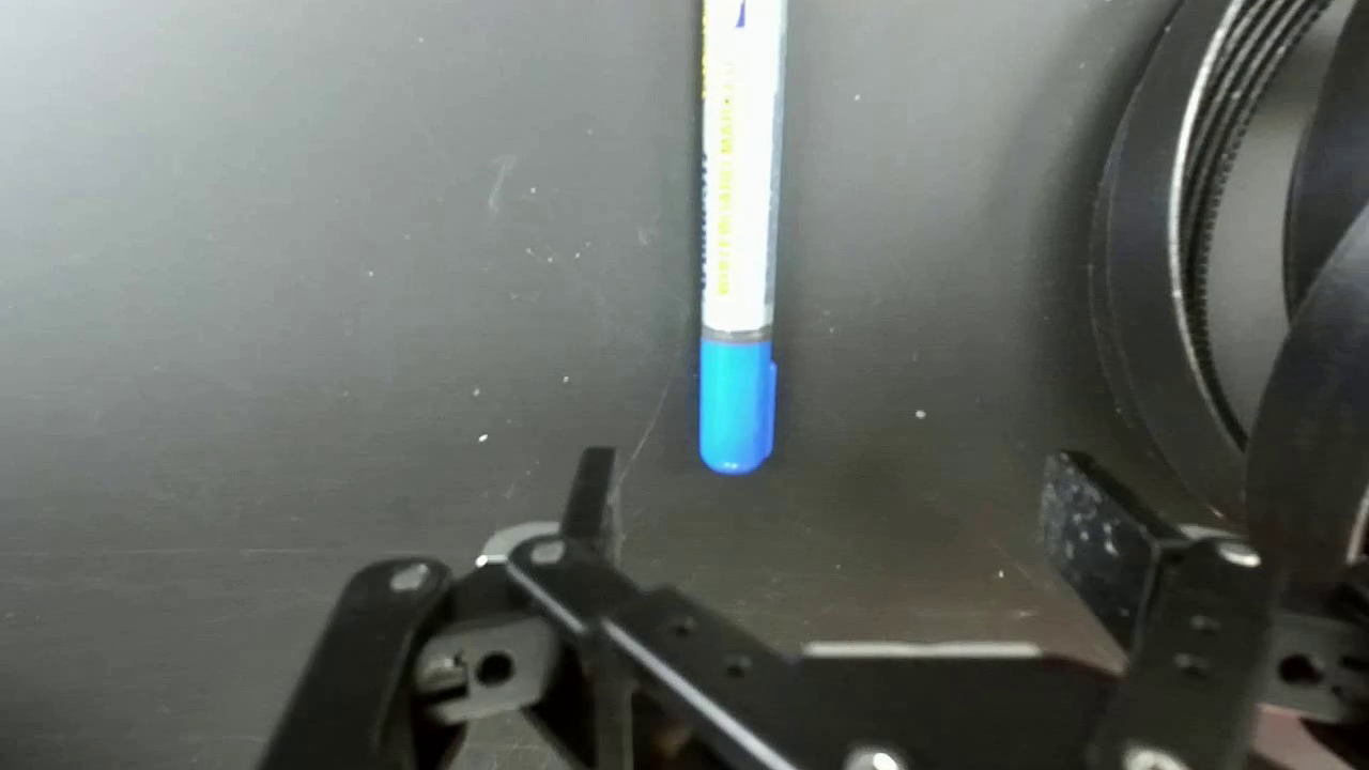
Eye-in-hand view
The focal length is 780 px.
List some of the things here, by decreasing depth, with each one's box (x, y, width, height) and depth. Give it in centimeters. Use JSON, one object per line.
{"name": "blue whiteboard marker", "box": [699, 0, 88, 475], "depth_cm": 17.4}
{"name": "black timing belt", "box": [1092, 0, 236, 519], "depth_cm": 16.5}

